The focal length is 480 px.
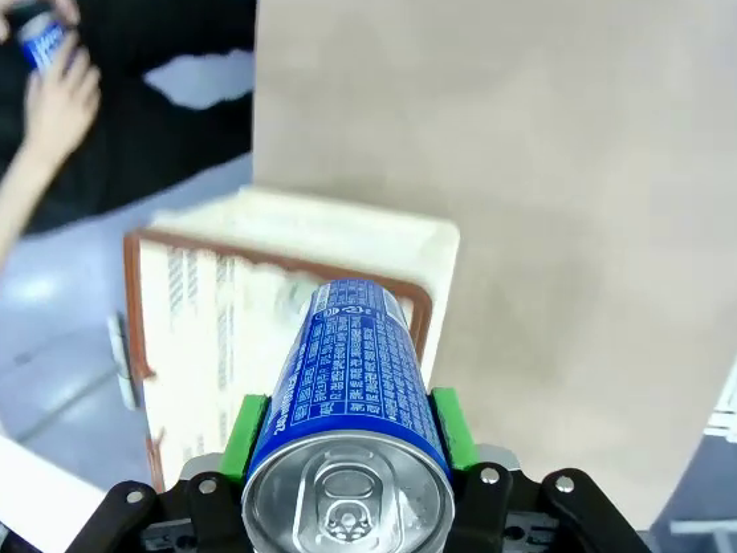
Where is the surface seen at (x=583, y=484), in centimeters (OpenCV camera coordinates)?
(5.0, 4.7, 9.6)

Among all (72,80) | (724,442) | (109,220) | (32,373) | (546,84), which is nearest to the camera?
(546,84)

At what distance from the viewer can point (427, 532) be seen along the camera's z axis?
0.108m

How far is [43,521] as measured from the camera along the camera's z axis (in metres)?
1.094

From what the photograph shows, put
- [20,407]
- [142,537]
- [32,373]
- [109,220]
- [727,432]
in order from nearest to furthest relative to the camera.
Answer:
[142,537] < [727,432] < [109,220] < [32,373] < [20,407]

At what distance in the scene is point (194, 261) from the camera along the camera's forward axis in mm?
457

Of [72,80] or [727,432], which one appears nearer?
[72,80]

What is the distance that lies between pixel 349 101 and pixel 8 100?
405mm

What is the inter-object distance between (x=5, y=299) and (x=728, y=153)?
2.890 m

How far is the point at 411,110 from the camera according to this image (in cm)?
46.2

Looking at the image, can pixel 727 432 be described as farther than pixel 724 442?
No

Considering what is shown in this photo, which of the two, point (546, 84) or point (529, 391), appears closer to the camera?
point (546, 84)

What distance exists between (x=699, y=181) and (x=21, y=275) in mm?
2599

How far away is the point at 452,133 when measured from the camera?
0.459 metres

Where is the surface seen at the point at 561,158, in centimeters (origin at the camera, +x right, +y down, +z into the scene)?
(18.9, -11.6, 43.7)

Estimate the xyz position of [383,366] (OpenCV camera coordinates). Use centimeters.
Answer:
(0.4, 2.5, 13.4)

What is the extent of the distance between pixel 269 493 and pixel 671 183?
0.471 meters

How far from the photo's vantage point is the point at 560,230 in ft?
1.510

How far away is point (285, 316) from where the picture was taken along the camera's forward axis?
1.896ft

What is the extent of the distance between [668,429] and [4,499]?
1.812 metres

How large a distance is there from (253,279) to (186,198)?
3.645ft

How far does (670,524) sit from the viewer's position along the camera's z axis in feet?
4.652

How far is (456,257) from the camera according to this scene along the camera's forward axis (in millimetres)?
499
